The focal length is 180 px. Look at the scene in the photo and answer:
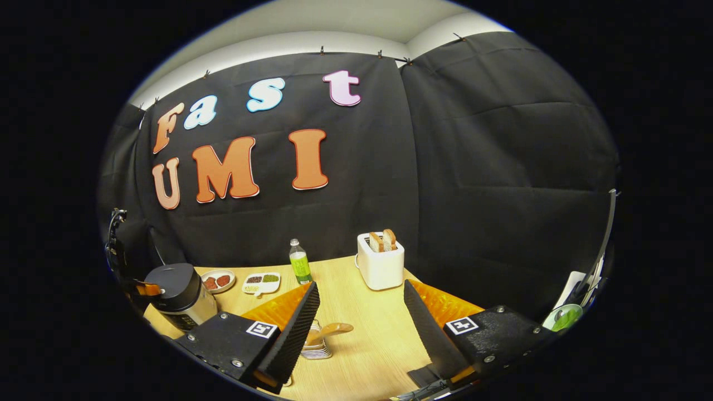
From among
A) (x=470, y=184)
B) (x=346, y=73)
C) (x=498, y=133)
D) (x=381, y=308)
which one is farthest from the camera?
(x=346, y=73)

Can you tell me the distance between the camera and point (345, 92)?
2.551ft

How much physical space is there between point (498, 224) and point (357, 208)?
66.6 cm

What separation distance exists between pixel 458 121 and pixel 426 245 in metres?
0.750

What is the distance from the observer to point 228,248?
0.713 m

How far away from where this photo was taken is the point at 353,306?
46.4 cm

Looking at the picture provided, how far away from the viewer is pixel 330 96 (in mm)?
763

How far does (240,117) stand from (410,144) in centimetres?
92.8

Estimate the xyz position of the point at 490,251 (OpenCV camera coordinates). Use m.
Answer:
(0.562, 0.229, 0.586)

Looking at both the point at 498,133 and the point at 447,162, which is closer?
the point at 498,133

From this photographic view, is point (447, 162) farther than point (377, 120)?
No

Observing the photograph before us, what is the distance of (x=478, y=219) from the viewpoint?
0.642 meters

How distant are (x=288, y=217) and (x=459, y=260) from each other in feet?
2.804

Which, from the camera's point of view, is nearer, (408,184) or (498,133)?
(498,133)

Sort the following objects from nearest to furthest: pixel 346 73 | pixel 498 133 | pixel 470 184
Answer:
1. pixel 498 133
2. pixel 470 184
3. pixel 346 73

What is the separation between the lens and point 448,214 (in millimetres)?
787

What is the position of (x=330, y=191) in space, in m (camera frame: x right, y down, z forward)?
(-0.136, -0.069, 0.839)

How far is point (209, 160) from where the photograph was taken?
0.621 m

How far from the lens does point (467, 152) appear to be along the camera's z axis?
659 millimetres

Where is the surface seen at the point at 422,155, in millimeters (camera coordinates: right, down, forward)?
(345, -300, 890)

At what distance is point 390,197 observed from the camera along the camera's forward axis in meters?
0.932

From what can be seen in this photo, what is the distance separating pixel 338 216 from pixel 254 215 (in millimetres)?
411

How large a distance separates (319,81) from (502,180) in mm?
1026
